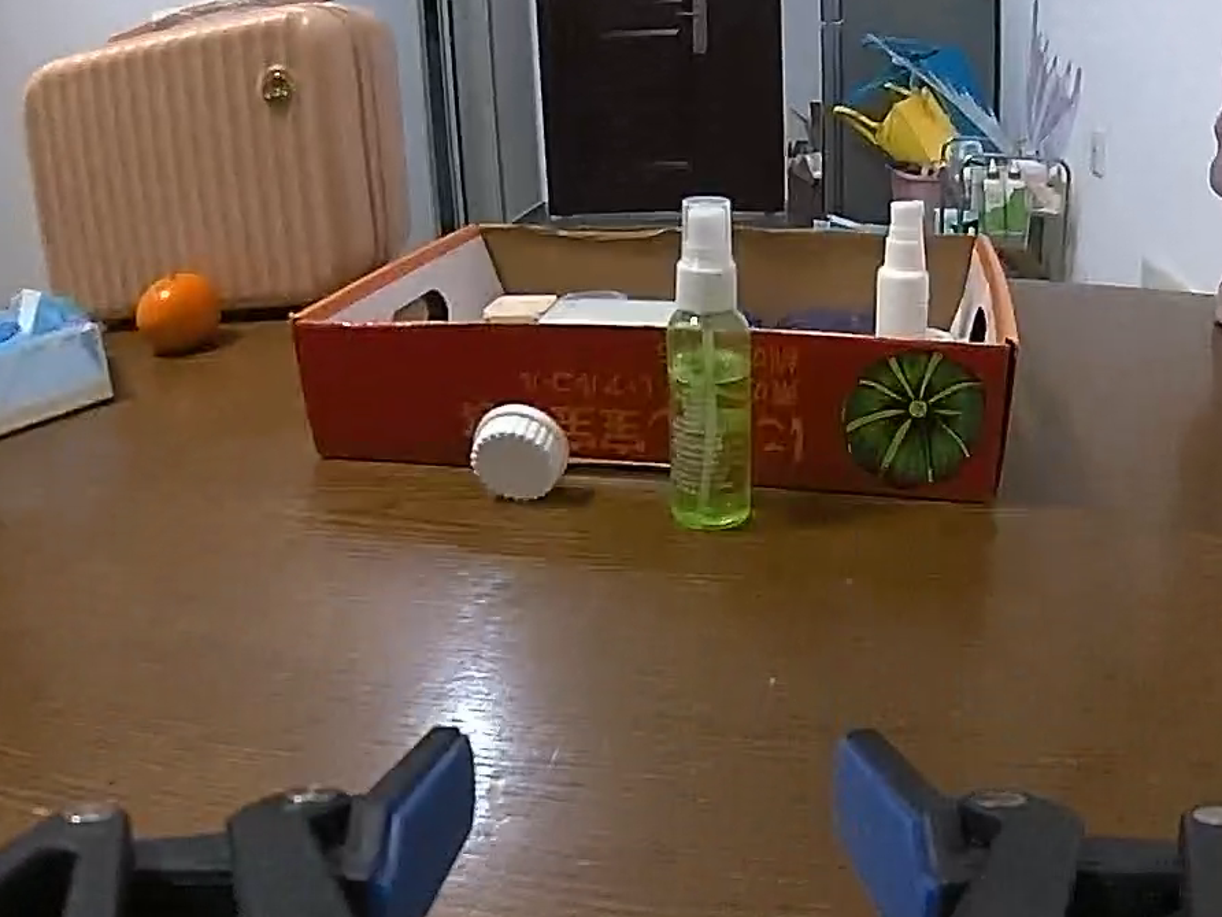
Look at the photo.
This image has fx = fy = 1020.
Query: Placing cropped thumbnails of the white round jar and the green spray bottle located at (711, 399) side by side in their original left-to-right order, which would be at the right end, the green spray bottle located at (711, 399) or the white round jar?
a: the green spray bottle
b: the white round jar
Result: a
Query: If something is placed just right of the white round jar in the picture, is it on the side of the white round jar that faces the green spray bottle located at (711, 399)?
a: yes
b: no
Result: a
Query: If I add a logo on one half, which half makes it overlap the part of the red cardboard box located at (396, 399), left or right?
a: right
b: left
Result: b
